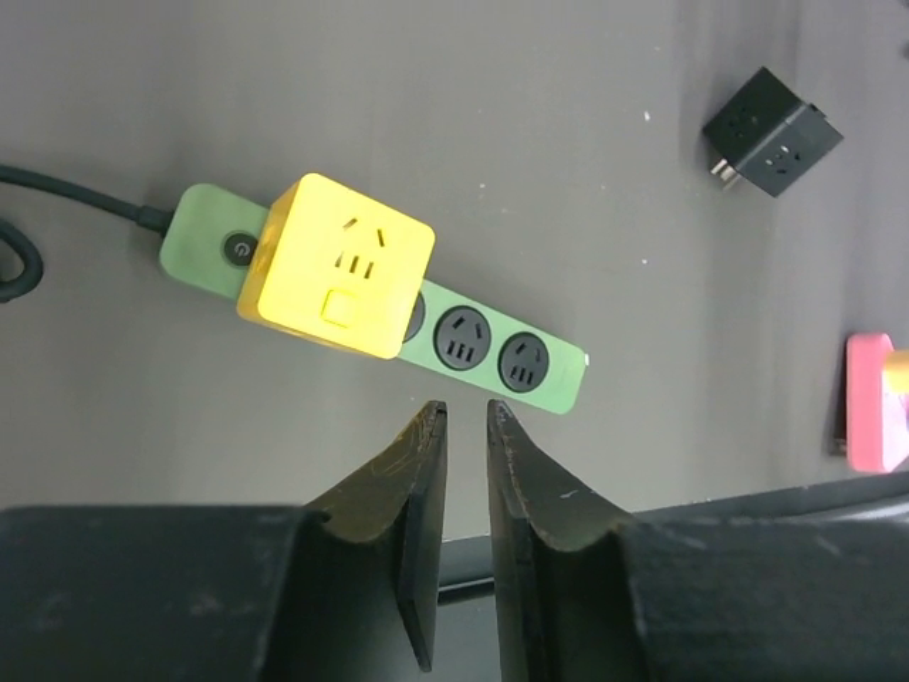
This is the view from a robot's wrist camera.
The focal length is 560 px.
Looking through the wrist camera, on which side of the gripper would you not find the yellow cube at (338, 263): left or right?
Right

Would pushing the yellow cube at (338, 263) toward the gripper mean moving it leftward in the camera's view?
No

Moving the green power strip at (209, 245) away from the photo's centre by pulling: which side is the puller on, right or left?
Left

